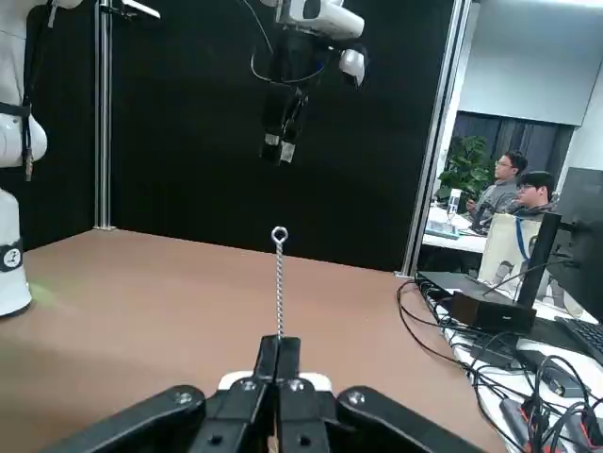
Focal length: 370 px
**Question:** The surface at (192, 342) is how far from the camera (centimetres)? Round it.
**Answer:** 74 cm.

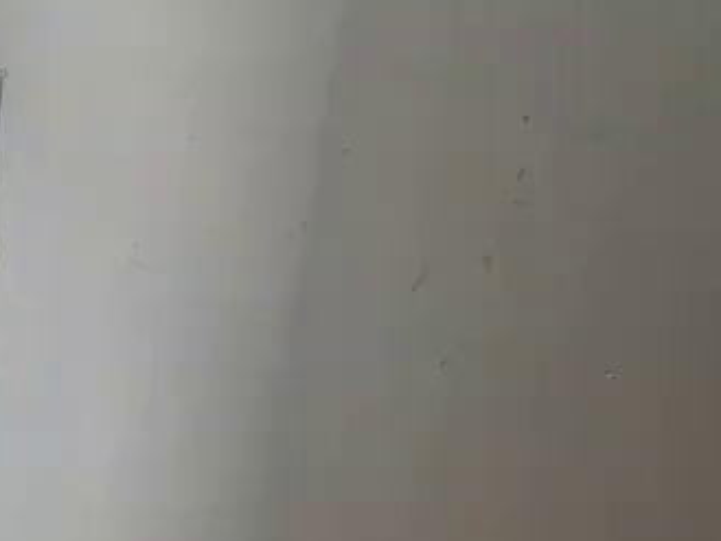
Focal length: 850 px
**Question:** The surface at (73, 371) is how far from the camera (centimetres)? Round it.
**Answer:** 59 cm.

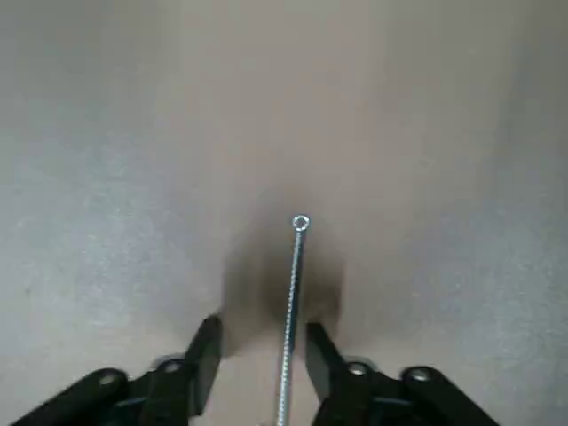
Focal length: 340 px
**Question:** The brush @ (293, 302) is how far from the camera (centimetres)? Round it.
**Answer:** 15 cm.

